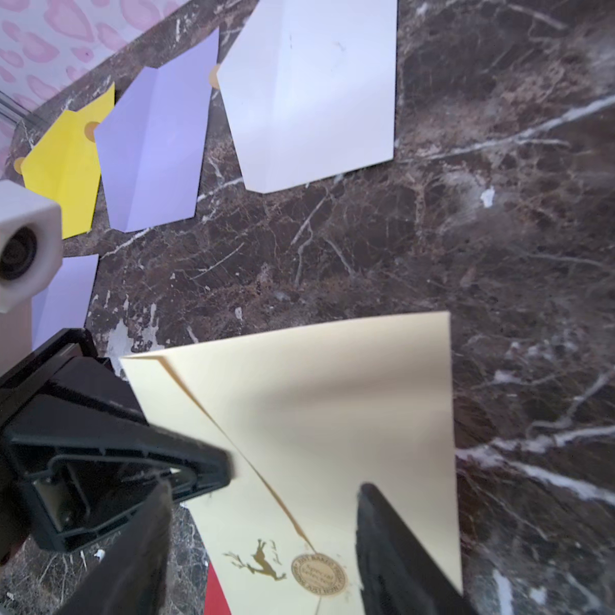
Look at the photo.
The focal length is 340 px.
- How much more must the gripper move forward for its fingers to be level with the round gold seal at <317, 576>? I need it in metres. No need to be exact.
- 0.02 metres
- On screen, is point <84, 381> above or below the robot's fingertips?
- above
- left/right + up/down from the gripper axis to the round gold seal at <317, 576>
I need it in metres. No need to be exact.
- 0.02 metres to the right and 0.07 metres down
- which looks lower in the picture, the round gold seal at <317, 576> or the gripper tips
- the round gold seal at <317, 576>
